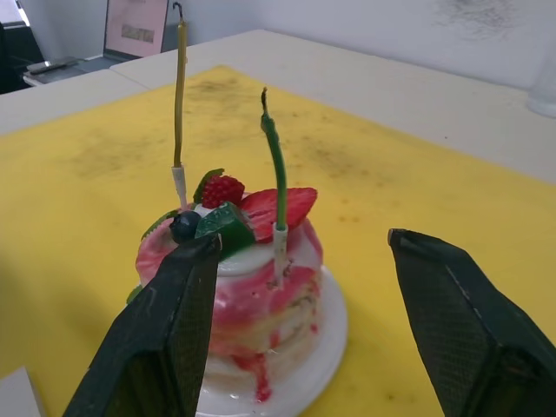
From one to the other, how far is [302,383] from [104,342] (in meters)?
0.117

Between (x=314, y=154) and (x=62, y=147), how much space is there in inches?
10.49

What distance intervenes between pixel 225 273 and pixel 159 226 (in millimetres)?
43

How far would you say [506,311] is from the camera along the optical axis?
0.063 metres

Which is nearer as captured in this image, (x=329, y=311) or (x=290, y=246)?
(x=290, y=246)

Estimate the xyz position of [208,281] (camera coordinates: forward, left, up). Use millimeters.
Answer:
(95, 19, -21)

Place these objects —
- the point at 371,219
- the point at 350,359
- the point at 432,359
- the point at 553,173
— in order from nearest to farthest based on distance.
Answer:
the point at 432,359, the point at 350,359, the point at 371,219, the point at 553,173

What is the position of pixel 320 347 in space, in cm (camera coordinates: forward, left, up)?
(16.4, -2.1, -6.9)

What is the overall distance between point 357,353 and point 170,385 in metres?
0.139

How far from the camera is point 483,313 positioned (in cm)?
6.2

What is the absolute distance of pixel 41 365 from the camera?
0.567ft

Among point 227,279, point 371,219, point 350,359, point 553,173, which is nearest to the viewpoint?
point 227,279

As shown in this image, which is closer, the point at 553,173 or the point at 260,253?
the point at 260,253

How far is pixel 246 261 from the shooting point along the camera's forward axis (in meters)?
0.130

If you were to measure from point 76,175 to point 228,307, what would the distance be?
0.263 metres

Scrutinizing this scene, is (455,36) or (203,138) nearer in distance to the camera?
(203,138)

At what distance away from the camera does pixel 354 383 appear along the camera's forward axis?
16.7 cm

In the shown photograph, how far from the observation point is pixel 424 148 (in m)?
0.344

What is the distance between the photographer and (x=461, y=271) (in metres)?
0.071

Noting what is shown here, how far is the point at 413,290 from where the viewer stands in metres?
0.089

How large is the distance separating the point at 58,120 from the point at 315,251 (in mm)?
411

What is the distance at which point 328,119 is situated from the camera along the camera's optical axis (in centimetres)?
40.0

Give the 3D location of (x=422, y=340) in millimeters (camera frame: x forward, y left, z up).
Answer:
(84, -36, -33)
